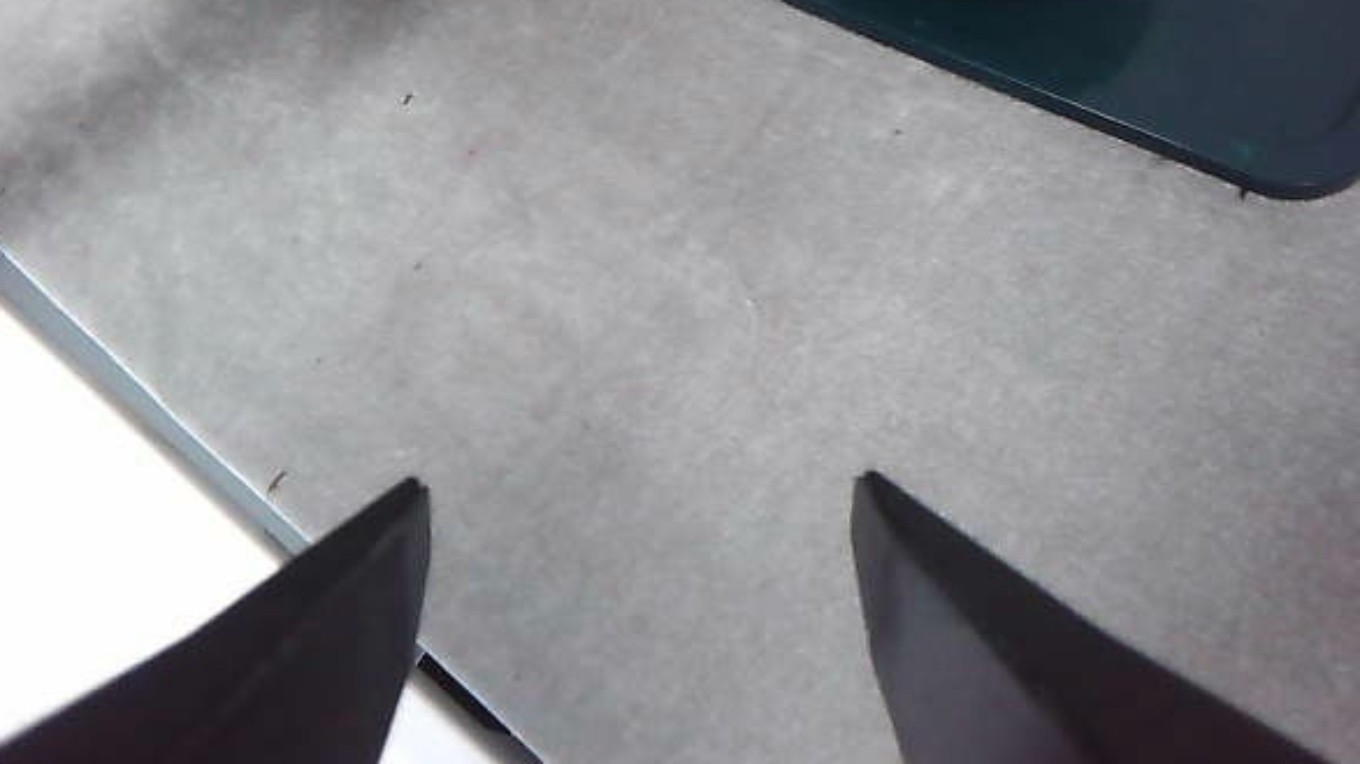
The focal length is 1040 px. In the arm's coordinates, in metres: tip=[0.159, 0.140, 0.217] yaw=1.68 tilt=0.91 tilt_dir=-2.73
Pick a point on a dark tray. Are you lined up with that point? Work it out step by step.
Dark tray: pixel (1191, 29)
Spot straight below the gripper: (887, 687)
Gap right in the image ≈ 0.115 m
Gap up in the image ≈ 0.190 m
Image right, in the arm's axes = (cos(yaw), sin(yaw)) = (cos(1.68), sin(1.68)) = (-0.109, 0.994)
Image up, in the arm's axes = (-sin(yaw), cos(yaw)) = (-0.994, -0.109)
Move = gap right × image right + gap up × image up = 0.115 × (-0.109, 0.994) + 0.190 × (-0.994, -0.109) = (-0.201, 0.094) m
Target = tip + move = (0.159, 0.140) + (-0.201, 0.094) = (-0.042, 0.234) m
Length of the move = √((-0.201)² + 0.094²) = 0.222 m
Lined up (within 0.02 m)? 0.222 ≥ 0.02, so no
